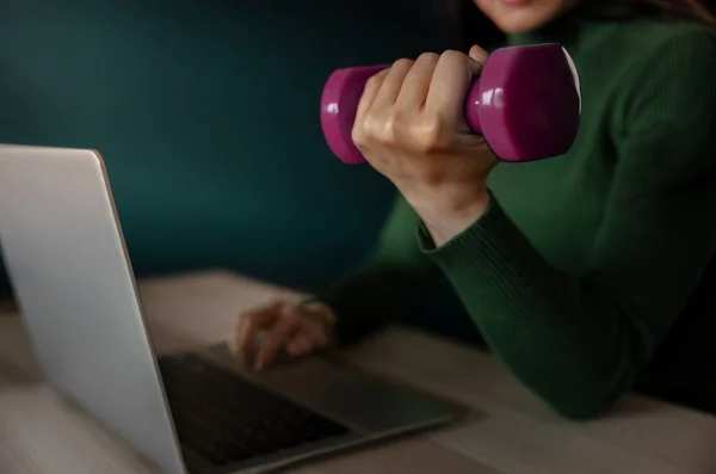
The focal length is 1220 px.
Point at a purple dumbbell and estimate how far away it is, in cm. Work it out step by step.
Location: (493, 105)
Edges: (321, 112), (579, 100)
Size in pixels = sqrt((579 - 321)^2 + (112 - 100)^2) = 258 px
True size ≈ 18.0 cm
Depth = focal length * true size / size in pixels = 1220 * 18.0 / 258 = 85.1 cm
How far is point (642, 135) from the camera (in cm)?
110.1
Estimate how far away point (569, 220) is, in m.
1.206
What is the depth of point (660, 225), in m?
1.091
